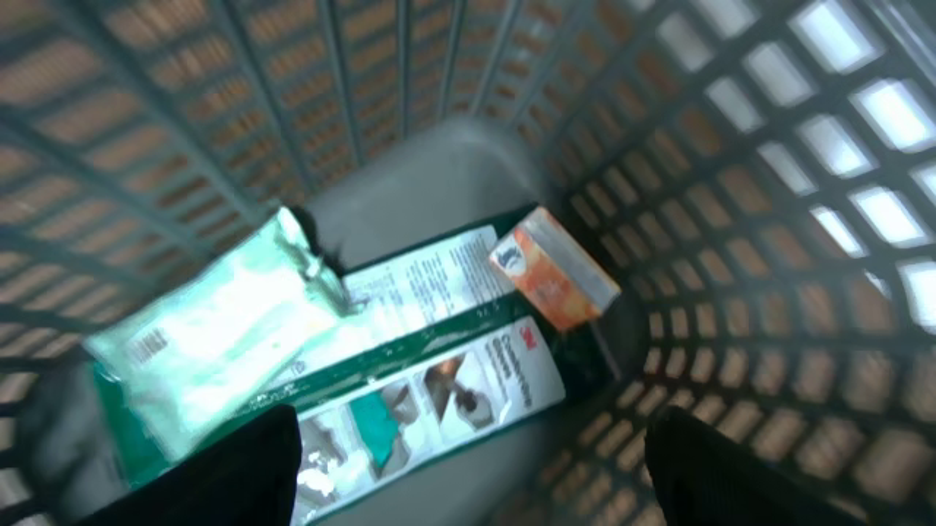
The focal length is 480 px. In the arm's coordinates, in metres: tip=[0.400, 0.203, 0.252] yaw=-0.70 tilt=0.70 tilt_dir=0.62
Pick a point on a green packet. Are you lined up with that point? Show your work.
Green packet: at (307, 387)
Going straight down, the gripper lands at: (397, 388)
Offset right in the picture ≈ -0.054 m
Offset up in the picture ≈ 0.000 m
Picture right, in the arm's axes = (cos(yaw), sin(yaw)) = (cos(-0.70), sin(-0.70)) = (0.765, -0.644)
Picture up, in the arm's axes = (-sin(yaw), cos(yaw)) = (0.644, 0.765)
Move = offset right * picture right + offset up * picture up = -0.054 * (0.765, -0.644) + 0.000 * (0.644, 0.765) = (-0.041, 0.035) m
Target = tip + move = (0.400, 0.203) + (-0.041, 0.035) = (0.359, 0.238) m
Distance to move = sqrt((-0.041)^2 + 0.035^2) = 0.054 m
Lined up (within 0.02 m)? 0.054 >= 0.02, so no
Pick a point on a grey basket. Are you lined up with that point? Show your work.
Grey basket: at (712, 124)
Going straight down, the gripper lands at: (397, 388)
Offset right in the picture ≈ 0.131 m
Offset up in the picture ≈ 0.125 m
Picture right, in the arm's axes = (cos(yaw), sin(yaw)) = (cos(-0.70), sin(-0.70)) = (0.765, -0.644)
Picture up, in the arm's axes = (-sin(yaw), cos(yaw)) = (0.644, 0.765)
Move = offset right * picture right + offset up * picture up = 0.131 * (0.765, -0.644) + 0.125 * (0.644, 0.765) = (0.181, 0.011) m
Target = tip + move = (0.400, 0.203) + (0.181, 0.011) = (0.581, 0.214) m
Distance to move = sqrt(0.181^2 + 0.011^2) = 0.181 m
Lined up (within 0.02 m)? 0.181 >= 0.02, so no
